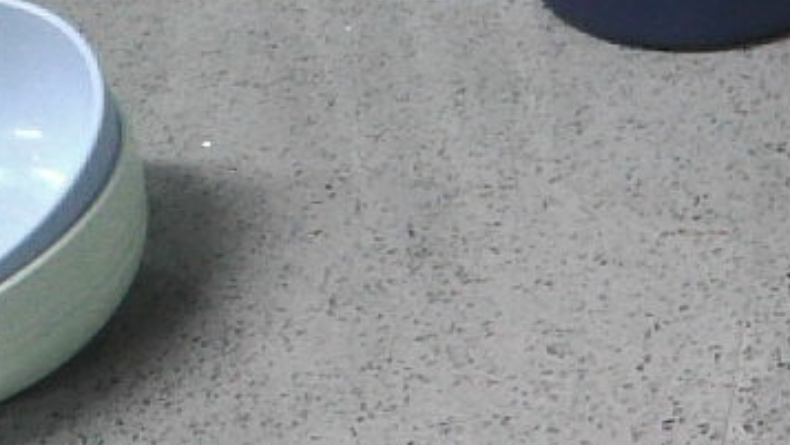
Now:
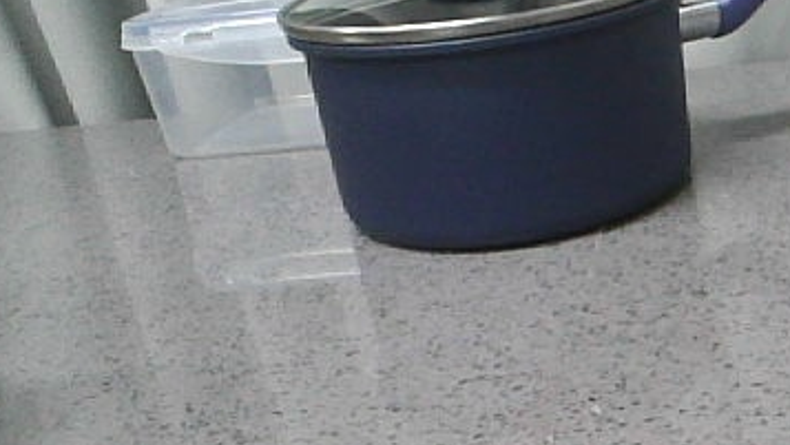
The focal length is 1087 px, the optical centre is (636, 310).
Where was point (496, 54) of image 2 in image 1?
out of view
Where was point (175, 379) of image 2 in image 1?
[392, 191]
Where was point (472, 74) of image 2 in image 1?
out of view
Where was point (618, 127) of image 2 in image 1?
out of view
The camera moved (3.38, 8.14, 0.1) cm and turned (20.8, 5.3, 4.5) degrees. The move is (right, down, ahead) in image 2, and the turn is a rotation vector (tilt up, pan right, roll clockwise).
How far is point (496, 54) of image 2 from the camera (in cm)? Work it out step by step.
In image 1: out of view, so can't triangulate
Estimated depth ≈ 40.0 cm
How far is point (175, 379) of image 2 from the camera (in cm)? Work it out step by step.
In image 1: (392, 191)
Lens distortion: small
Without the rotation = (392, 191) rotated by (-20.8, -5.3, -4.5) degrees = (281, 620)
Parallax in y = 620 - 379 = 241 px
Pixels from centre = 620 - 310 = 310 px
Depth = (focal length · move down - pixels from centre · move ahead) / parallax = (1087 · 8.14 - 310 · 0.1) / 241 = (8848.18 - 31) / 241 = 8817.18 / 241 = 36.6 cm
